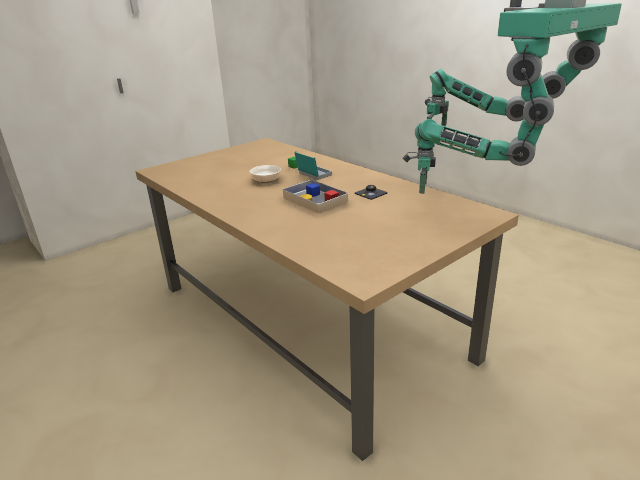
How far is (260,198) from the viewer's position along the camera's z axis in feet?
7.483

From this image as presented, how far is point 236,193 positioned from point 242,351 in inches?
31.98

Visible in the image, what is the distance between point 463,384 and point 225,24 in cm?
368.4

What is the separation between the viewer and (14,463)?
195.2 cm

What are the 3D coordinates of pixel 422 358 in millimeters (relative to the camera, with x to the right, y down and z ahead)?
(505, 583, 2400)

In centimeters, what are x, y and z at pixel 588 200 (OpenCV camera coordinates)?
(187.4, -27.6, 340.3)

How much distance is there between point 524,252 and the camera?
329.8cm

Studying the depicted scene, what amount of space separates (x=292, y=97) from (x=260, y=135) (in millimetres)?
541

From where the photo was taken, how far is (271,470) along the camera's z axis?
187.2 cm

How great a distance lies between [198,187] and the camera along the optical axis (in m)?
2.449

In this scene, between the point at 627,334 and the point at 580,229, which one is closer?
the point at 627,334

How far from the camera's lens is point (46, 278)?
326.1 centimetres

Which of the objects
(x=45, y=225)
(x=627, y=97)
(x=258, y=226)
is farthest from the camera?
(x=45, y=225)

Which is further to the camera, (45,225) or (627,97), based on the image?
(45,225)

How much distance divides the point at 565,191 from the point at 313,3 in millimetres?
3005

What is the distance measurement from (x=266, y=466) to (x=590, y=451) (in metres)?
1.256

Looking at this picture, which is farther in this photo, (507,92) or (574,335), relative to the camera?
(507,92)

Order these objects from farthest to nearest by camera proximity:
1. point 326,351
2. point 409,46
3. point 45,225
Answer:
point 409,46, point 45,225, point 326,351

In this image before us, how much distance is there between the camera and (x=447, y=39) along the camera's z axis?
382.9 centimetres

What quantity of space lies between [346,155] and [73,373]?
351.4 centimetres

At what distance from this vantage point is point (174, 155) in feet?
12.691

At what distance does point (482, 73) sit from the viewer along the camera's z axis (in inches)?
145.57

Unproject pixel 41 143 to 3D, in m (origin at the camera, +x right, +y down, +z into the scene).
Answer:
(-1.845, -0.639, 3.230)
